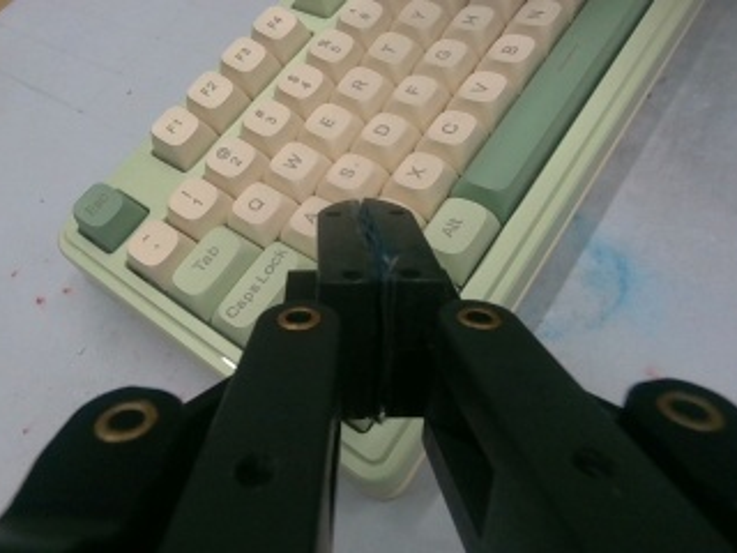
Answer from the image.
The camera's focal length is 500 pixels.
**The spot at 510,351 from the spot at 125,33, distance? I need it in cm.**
roughly 30.2 cm

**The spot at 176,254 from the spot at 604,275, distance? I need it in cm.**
roughly 13.0 cm

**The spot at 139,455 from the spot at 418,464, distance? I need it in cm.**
roughly 9.1 cm

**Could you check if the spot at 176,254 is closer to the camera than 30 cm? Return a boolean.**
true

